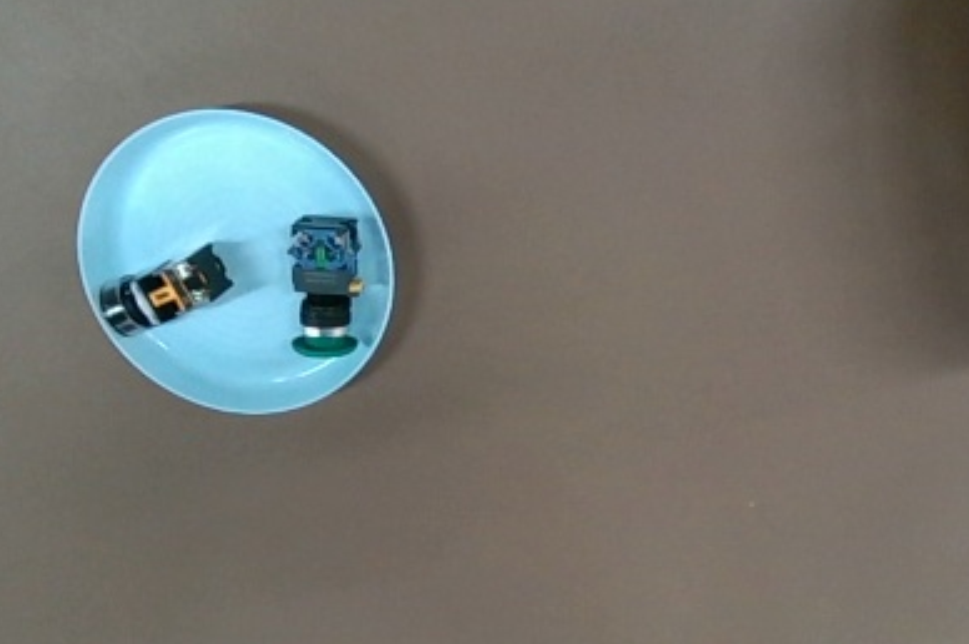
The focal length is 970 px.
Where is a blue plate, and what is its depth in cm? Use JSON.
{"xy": [223, 178], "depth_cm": 55.9}
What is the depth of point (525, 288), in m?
0.580
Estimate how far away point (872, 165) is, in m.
0.546
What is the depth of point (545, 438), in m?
0.617
